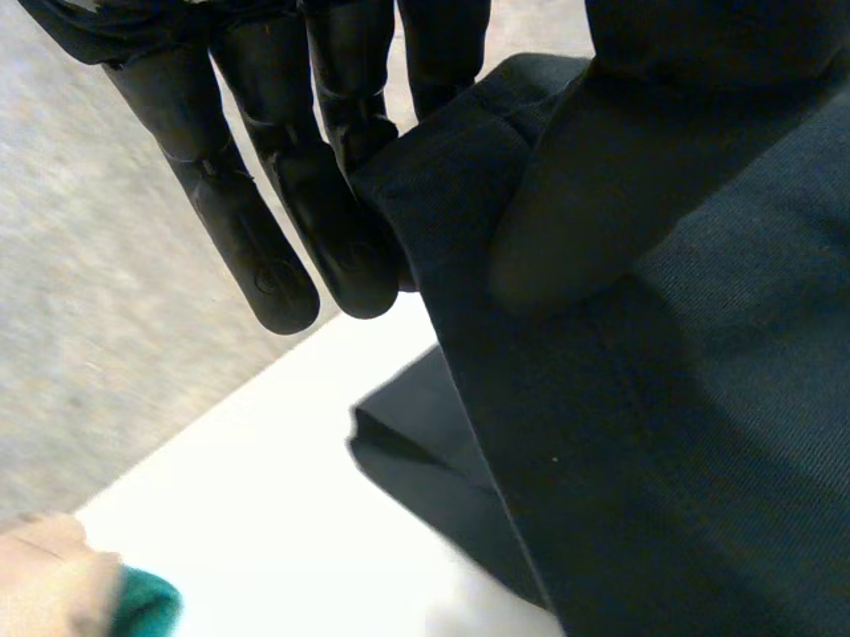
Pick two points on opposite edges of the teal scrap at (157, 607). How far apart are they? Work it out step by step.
True size ≈ 3.5 cm
Edge pixels: (118, 600), (179, 612)
Apparent size = √((179 − 118)² + (612 − 600)²) = 62 px
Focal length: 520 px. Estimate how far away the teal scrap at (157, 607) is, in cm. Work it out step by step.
Depth = focal length × true size / apparent size = 520 × 3.5 / 62 = 29.4 cm
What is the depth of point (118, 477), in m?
0.582
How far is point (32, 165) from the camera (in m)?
0.516
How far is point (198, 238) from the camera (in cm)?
59.8
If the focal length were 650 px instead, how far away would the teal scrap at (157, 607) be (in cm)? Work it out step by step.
Depth = focal length × true size / apparent size = 650 × 3.5 / 62 = 36.7 cm
